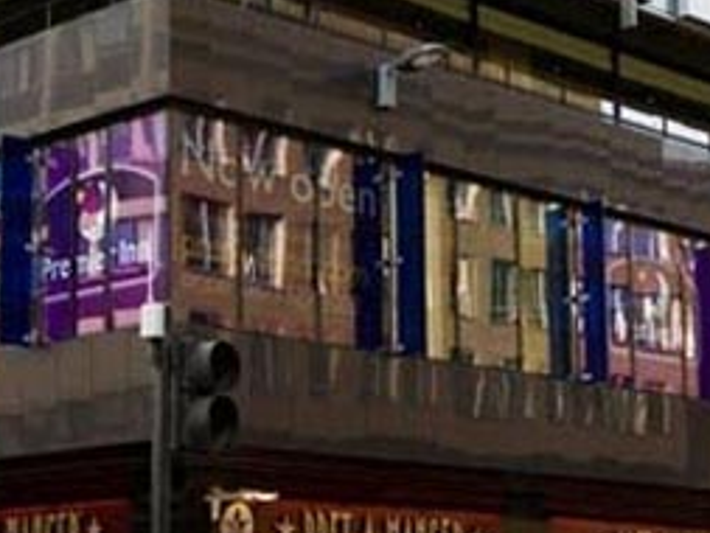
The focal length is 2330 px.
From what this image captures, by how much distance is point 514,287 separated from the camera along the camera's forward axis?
25.0 meters

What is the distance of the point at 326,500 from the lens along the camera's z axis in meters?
24.3

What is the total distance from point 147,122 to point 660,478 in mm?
7891

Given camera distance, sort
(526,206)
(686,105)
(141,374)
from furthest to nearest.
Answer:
1. (686,105)
2. (526,206)
3. (141,374)

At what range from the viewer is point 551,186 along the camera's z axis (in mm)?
25503

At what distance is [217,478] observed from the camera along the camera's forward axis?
2260 centimetres

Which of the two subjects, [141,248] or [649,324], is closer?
[141,248]

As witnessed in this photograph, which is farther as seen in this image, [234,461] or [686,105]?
[686,105]

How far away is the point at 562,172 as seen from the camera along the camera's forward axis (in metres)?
25.7

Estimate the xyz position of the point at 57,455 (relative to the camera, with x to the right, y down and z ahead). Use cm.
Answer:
(-280, 179, 2184)

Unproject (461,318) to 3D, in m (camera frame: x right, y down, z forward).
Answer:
(1.10, 0.54, 24.22)

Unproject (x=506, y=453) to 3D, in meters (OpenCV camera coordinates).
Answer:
(1.55, 1.91, 23.93)

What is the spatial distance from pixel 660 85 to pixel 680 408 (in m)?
5.55

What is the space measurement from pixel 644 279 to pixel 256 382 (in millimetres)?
7266

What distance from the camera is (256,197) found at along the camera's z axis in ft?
72.4

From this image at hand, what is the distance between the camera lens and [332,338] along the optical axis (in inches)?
885

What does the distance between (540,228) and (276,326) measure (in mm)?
4679

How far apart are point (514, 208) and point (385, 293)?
2543mm

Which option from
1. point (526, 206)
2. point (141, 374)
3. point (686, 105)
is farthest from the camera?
point (686, 105)

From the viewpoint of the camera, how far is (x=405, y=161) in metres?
23.7

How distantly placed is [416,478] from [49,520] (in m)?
3.87

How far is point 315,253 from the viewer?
73.9 feet

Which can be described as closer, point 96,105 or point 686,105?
point 96,105
